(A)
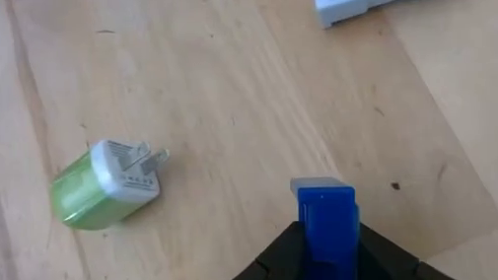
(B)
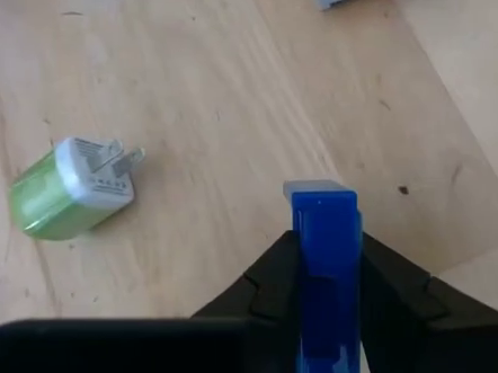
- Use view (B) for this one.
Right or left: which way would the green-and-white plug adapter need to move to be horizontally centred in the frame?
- Right
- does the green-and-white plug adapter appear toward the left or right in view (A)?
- Left
